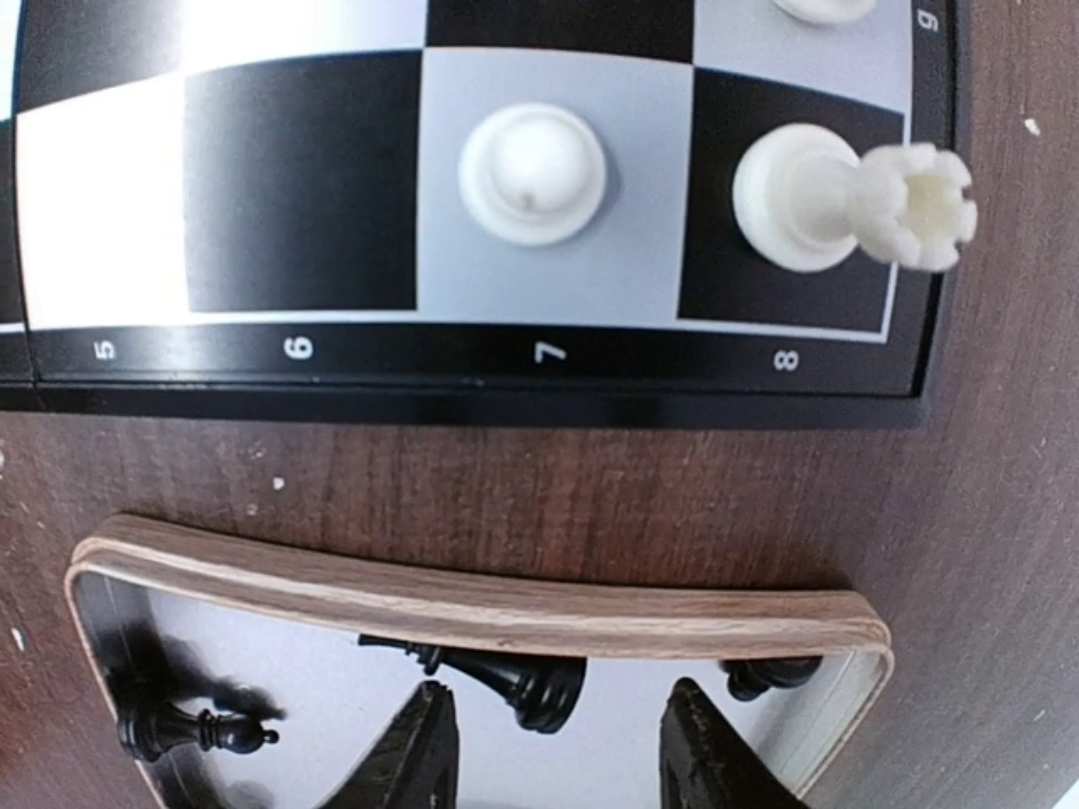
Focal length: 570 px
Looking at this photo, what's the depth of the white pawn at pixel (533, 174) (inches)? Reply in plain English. Seen from the camera, the white pawn at pixel (533, 174) lies at a depth of 2.3 in.
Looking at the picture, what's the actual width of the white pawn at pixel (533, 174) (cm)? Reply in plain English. A grasp on the white pawn at pixel (533, 174) requires a jaw opening of about 1.6 cm.
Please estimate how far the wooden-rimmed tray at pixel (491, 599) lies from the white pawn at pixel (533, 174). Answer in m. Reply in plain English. Measured in 3D, the distance from the wooden-rimmed tray at pixel (491, 599) to the white pawn at pixel (533, 174) is 0.067 m.
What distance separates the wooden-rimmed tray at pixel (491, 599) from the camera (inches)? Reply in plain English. The estimated depth of the wooden-rimmed tray at pixel (491, 599) from the camera is 3.6 in.
